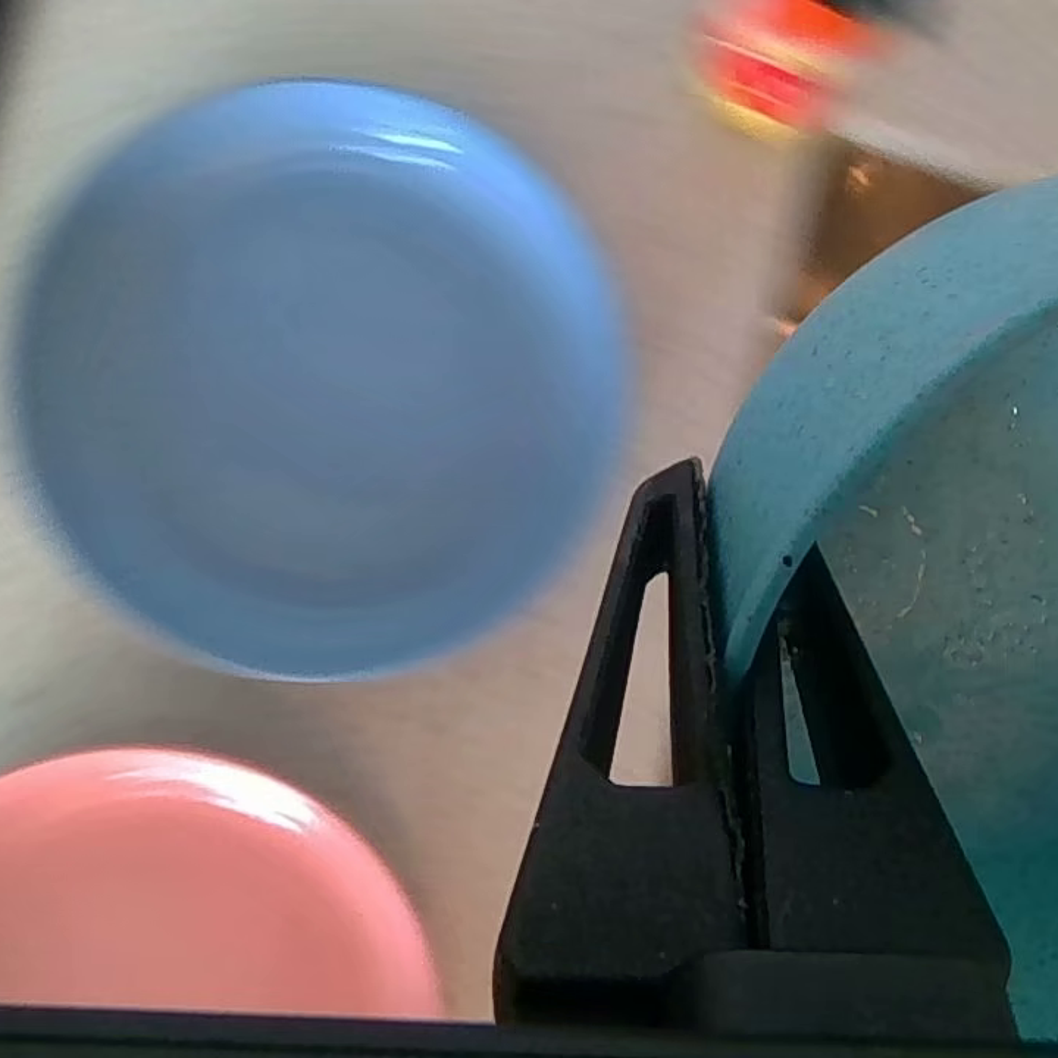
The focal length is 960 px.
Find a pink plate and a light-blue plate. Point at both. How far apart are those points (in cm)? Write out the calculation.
Pink plate: pixel (110, 889), depth ≈ 32.7 cm
Light-blue plate: pixel (315, 376), depth ≈ 34.4 cm
Offset across the image ≈ 19.2 cm
Depth offset = 34.4 - 32.7 = 1.7 cm
Total distance = √(offset across the image² + depth offset²) = √(19.2² + 1.7²) = 19.3 cm
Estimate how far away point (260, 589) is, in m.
0.332
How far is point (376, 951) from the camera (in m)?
0.341
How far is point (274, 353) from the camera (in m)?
0.342
